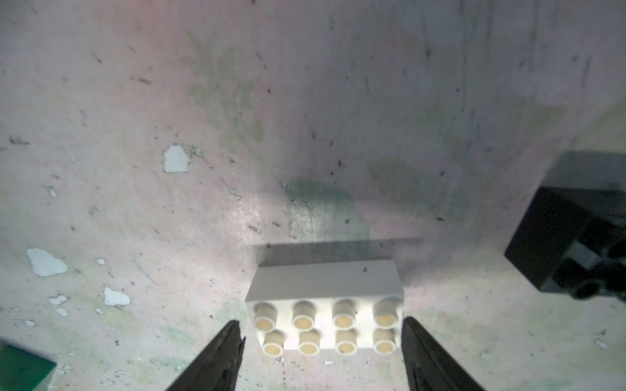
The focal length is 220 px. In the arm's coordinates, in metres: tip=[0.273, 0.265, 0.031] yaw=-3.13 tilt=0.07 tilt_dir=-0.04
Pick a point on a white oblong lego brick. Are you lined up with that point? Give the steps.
White oblong lego brick: pixel (325, 305)
Spot straight below the gripper: (317, 327)
Error right in the image ≈ 0.003 m
Error up in the image ≈ 0.014 m
Image right, in the arm's axes = (cos(yaw), sin(yaw)) = (cos(-3.13), sin(-3.13)) = (-1.000, -0.012)
Image up, in the arm's axes = (-sin(yaw), cos(yaw)) = (0.012, -1.000)
Move = error right * image right + error up * image up = 0.003 * (-1.000, -0.012) + 0.014 * (0.012, -1.000) = (-0.003, -0.014) m
Goal = tip + move = (0.273, 0.265) + (-0.003, -0.014) = (0.270, 0.251) m
Length of the move = sqrt((-0.003)^2 + (-0.014)^2) = 0.014 m
Lined up (within 0.02 m)? 0.014 < 0.02, so yes
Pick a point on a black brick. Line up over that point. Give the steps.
Black brick: pixel (569, 230)
Spot straight below the gripper: (317, 327)
Error right in the image ≈ 0.083 m
Error up in the image ≈ 0.048 m
Image right, in the arm's axes = (cos(yaw), sin(yaw)) = (cos(-3.13), sin(-3.13)) = (-1.000, -0.012)
Image up, in the arm's axes = (-sin(yaw), cos(yaw)) = (0.012, -1.000)
Move = error right * image right + error up * image up = 0.083 * (-1.000, -0.012) + 0.048 * (0.012, -1.000) = (-0.082, -0.049) m
Goal = tip + move = (0.273, 0.265) + (-0.082, -0.049) = (0.191, 0.216) m
Length of the move = sqrt((-0.082)^2 + (-0.049)^2) = 0.096 m
Lined up before the move (within 0.02 m)? 0.096 >= 0.02, so no
